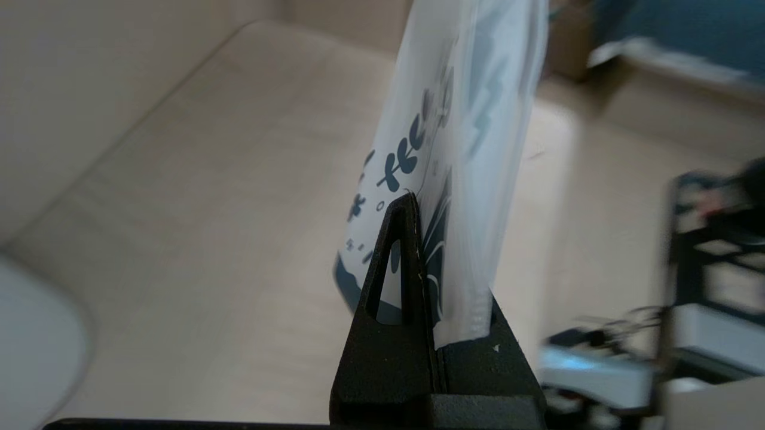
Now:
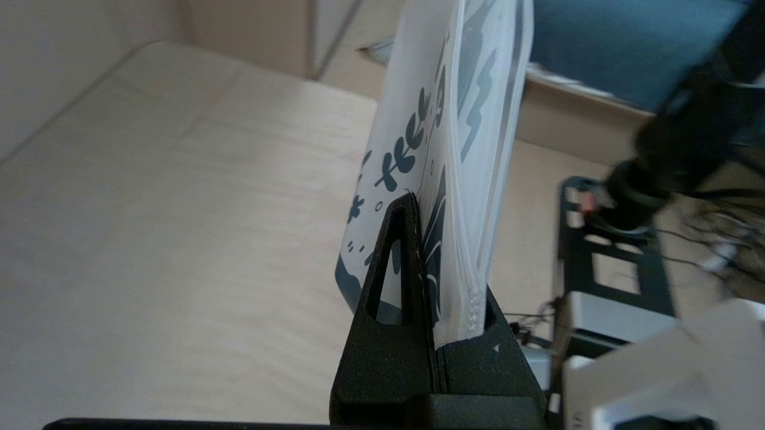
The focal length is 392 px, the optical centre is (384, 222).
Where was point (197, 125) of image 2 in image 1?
[291, 104]
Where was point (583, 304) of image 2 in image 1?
[702, 319]
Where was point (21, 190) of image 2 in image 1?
[138, 163]
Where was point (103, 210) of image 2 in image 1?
[205, 185]
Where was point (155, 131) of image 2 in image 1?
[253, 110]
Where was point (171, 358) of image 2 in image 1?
[260, 333]
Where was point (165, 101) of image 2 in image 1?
[263, 80]
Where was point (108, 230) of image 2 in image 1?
[208, 204]
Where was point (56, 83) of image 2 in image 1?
[170, 63]
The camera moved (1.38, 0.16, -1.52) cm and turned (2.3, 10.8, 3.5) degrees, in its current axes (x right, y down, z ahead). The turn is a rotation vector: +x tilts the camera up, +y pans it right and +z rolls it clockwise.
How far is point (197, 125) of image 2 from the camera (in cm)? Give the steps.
Same point in image 1: (291, 104)
Lens distortion: small
With the camera's turn undone = (291, 104) rotated by (-2.3, -10.8, -3.5) degrees = (203, 122)
Disparity in x = 203 - 197 = 6 px, too small to triangulate
Depth ≈ 35.3 cm
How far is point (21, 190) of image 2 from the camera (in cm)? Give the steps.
Same point in image 1: (138, 163)
Lens distortion: small
With the camera's turn undone = (138, 163) rotated by (-2.3, -10.8, -3.5) degrees = (18, 191)
Disparity in x = 18 - 21 = -3 px, too small to triangulate
Depth ≈ 28.7 cm
